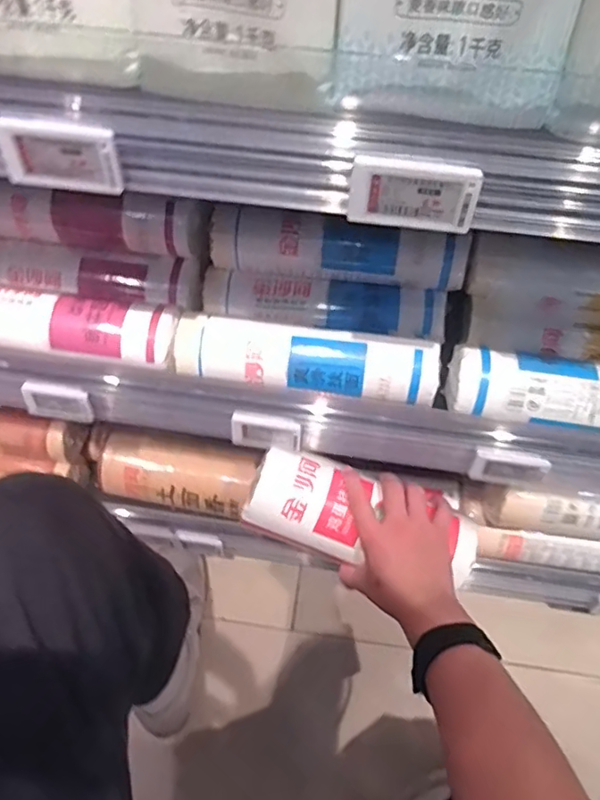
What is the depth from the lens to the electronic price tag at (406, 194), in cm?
32.0
